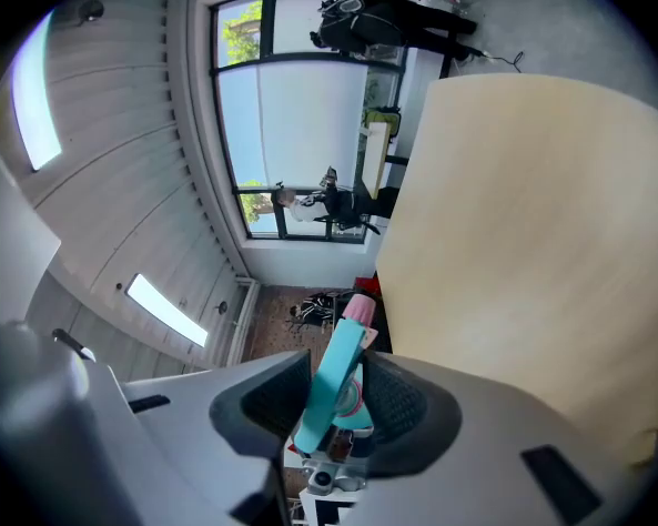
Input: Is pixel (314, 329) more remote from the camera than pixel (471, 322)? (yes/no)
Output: Yes
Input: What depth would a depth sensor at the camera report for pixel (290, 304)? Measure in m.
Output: Roughly 3.73 m
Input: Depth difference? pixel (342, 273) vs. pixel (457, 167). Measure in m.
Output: Roughly 3.28 m
